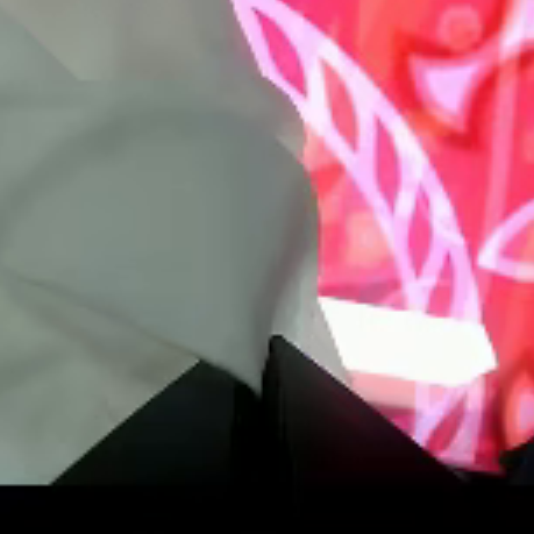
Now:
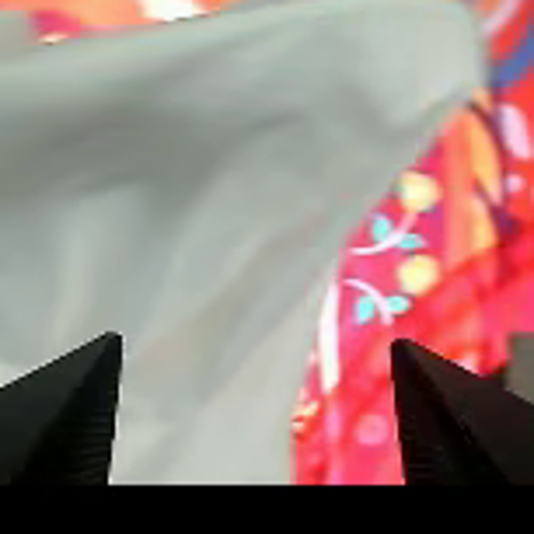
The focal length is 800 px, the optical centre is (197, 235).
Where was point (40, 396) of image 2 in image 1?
on the gripper
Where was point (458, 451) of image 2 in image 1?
on the gripper
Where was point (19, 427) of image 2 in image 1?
on the gripper
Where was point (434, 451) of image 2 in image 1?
on the gripper
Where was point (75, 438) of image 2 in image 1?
on the gripper
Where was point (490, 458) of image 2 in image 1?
on the gripper
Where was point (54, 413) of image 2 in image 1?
on the gripper
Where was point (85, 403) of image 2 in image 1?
on the gripper
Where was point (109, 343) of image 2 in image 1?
on the gripper
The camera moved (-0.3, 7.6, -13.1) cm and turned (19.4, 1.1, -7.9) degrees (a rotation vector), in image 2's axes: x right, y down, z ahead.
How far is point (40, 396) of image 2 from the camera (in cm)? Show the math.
Match in image 1: it moves with the camera, so can't triangulate
Depth ≈ 13.0 cm
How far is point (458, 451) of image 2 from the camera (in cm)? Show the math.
Match in image 1: it moves with the camera, so can't triangulate
Depth ≈ 13.1 cm
